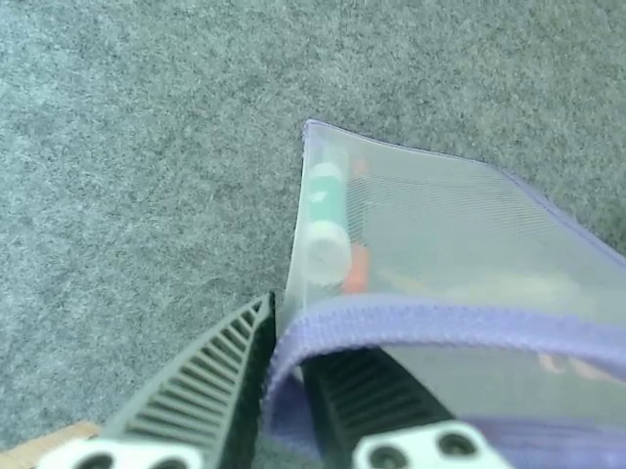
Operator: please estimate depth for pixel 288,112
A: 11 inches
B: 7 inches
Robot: A
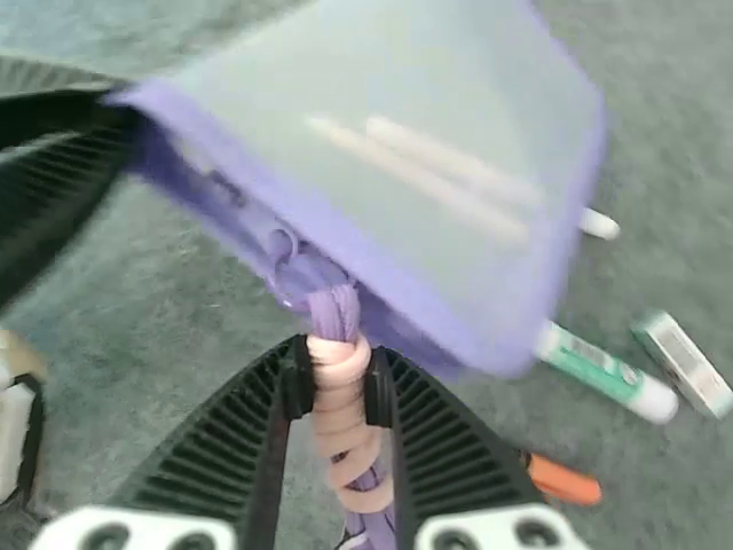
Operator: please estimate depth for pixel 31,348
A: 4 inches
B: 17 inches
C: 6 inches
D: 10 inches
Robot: D
